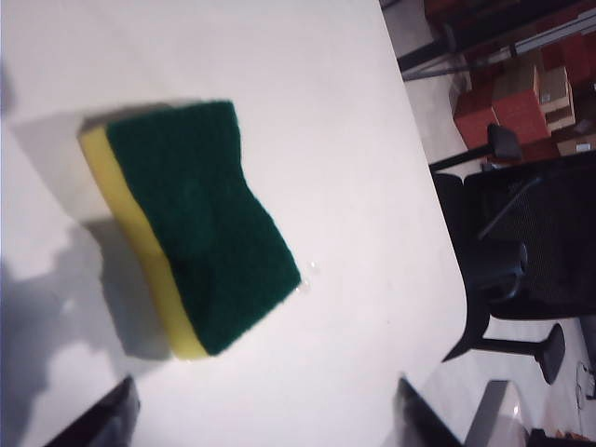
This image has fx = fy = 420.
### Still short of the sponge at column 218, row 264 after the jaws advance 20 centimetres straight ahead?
Nope.

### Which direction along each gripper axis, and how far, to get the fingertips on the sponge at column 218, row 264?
Left: 3.0 centimetres, down: 2.7 centimetres, forward: 9.0 centimetres.

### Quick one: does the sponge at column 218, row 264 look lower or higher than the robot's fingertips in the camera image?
Higher.

